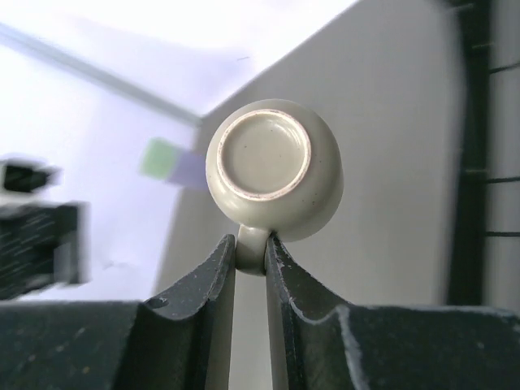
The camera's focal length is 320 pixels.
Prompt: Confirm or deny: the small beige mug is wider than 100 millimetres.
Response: No

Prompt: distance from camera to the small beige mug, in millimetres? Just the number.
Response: 134

